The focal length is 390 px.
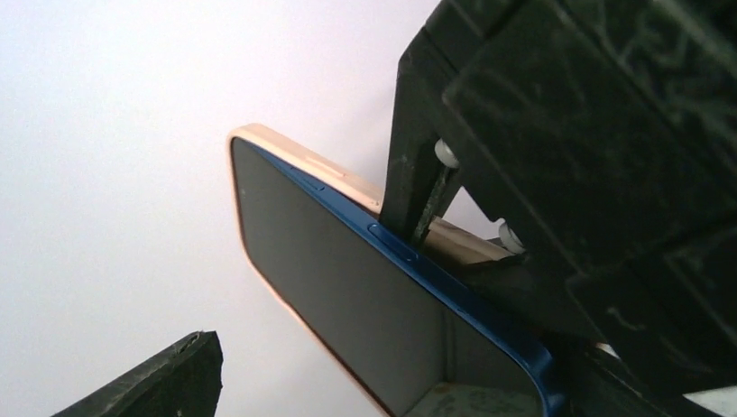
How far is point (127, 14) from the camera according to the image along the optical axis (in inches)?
11.12

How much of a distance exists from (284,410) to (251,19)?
1.186 ft

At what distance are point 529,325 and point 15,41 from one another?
1.198ft

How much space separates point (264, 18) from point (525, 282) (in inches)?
11.81

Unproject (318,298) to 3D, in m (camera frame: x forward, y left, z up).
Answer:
(0.151, 0.019, -0.035)

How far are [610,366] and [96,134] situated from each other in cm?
34.6

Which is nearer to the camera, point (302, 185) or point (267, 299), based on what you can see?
point (302, 185)

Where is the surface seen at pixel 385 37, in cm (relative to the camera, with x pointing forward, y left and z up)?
(32.7, -1.4, 14.3)

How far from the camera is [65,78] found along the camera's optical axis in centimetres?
28.1

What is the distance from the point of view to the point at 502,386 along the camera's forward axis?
0.087 meters

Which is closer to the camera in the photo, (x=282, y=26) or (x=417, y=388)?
(x=417, y=388)

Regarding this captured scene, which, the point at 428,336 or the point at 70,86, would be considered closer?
the point at 428,336

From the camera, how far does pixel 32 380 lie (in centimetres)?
32.5

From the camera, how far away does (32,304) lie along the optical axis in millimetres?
310

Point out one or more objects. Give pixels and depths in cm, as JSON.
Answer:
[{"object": "wall", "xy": [122, 103], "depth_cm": 29.3}]

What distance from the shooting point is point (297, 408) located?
39.5 centimetres

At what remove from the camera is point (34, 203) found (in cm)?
29.4

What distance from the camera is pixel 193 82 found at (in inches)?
11.86
